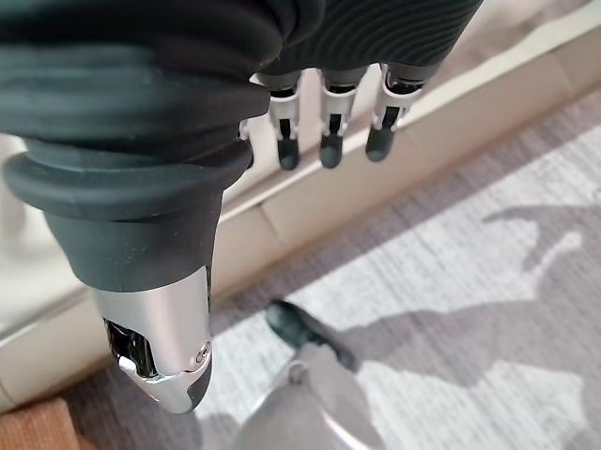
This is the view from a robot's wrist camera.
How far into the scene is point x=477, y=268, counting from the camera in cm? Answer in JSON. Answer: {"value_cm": 55.8}
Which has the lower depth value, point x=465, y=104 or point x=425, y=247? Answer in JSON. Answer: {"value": "point x=465, y=104"}
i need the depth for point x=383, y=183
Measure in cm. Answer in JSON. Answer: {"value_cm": 42.4}
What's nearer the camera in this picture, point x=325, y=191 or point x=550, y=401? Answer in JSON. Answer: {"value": "point x=325, y=191"}
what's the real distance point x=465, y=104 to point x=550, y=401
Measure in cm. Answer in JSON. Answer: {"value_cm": 50.8}
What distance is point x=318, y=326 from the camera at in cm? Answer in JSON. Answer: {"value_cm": 56.6}
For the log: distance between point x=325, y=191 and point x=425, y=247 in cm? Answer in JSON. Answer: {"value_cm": 28.4}
